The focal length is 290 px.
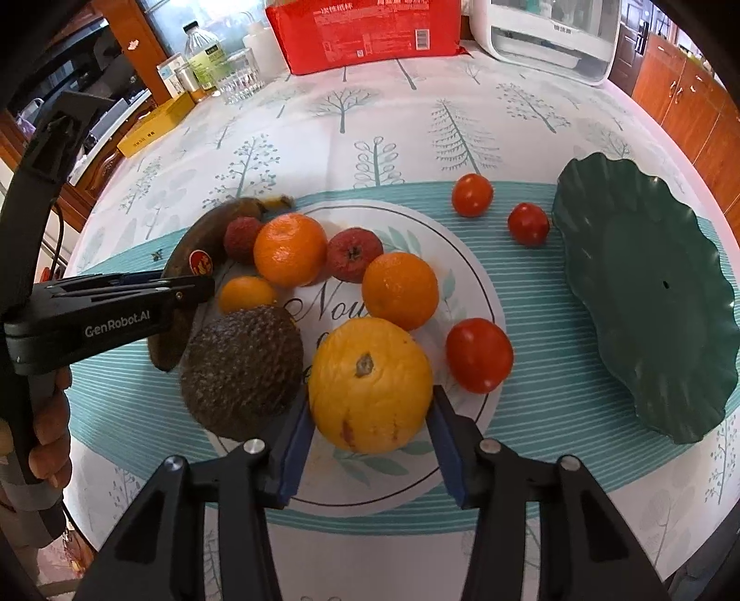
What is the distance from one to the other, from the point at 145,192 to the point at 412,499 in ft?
1.500

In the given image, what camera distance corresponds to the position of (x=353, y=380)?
0.094m

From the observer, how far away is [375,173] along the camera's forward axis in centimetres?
20.3

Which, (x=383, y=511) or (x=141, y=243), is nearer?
(x=383, y=511)

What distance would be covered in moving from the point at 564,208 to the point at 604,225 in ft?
0.143

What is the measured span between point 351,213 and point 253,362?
0.417 feet

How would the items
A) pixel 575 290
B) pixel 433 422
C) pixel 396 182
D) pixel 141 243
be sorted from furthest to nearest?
pixel 141 243 → pixel 396 182 → pixel 575 290 → pixel 433 422

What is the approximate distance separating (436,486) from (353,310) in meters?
0.108

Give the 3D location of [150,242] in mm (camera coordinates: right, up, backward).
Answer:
(-237, 81, -227)

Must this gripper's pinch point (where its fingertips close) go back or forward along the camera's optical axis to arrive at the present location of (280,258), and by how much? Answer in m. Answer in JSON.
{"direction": "forward", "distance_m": 0.019}

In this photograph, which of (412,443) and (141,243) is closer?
(412,443)

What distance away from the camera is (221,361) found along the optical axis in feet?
0.354

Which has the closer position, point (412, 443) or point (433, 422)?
point (433, 422)

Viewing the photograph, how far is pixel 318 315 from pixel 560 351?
0.479 ft

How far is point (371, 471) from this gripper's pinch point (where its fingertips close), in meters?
0.043

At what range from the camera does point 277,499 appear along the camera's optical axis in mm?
60

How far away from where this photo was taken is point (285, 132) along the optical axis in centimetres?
25.0

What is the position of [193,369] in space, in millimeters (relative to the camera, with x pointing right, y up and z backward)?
(-79, -23, -107)

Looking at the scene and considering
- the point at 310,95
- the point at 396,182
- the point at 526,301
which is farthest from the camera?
the point at 310,95

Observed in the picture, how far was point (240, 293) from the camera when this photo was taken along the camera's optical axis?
149 millimetres

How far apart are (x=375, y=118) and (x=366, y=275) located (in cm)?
20.5

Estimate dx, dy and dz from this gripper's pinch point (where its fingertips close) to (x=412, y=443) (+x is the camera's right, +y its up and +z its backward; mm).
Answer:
(20, -28, -5)

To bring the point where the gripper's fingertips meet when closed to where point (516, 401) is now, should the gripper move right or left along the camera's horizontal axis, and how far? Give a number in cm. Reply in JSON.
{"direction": "right", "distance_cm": 7.7}

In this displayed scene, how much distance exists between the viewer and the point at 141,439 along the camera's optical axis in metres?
0.153

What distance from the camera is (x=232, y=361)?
10.9 cm

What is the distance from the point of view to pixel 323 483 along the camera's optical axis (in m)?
0.132

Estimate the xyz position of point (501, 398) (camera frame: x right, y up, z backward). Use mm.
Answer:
(69, -43, -135)
